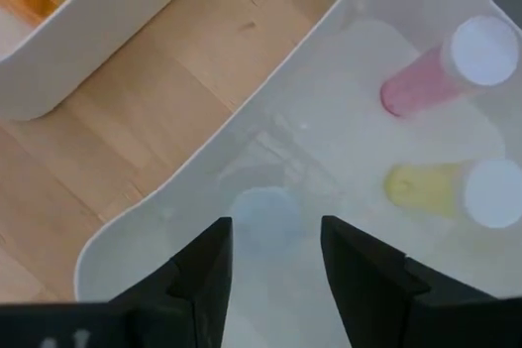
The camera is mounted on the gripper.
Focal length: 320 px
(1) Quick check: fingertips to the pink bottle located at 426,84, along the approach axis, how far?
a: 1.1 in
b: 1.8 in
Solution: b
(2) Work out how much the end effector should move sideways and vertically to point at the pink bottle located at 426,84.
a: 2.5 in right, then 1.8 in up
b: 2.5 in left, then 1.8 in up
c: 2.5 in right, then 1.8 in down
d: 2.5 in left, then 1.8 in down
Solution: a
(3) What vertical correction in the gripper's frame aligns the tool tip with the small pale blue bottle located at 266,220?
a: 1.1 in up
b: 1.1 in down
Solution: b
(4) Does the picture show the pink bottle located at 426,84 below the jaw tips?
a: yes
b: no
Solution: b
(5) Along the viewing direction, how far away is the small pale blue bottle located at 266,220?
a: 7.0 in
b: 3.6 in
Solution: a
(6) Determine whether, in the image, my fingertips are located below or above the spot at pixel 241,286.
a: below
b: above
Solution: b
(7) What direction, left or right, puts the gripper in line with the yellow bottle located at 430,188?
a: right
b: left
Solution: a
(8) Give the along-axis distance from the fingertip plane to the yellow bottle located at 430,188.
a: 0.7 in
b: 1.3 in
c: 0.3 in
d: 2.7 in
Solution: b
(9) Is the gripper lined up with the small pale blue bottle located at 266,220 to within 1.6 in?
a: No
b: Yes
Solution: b
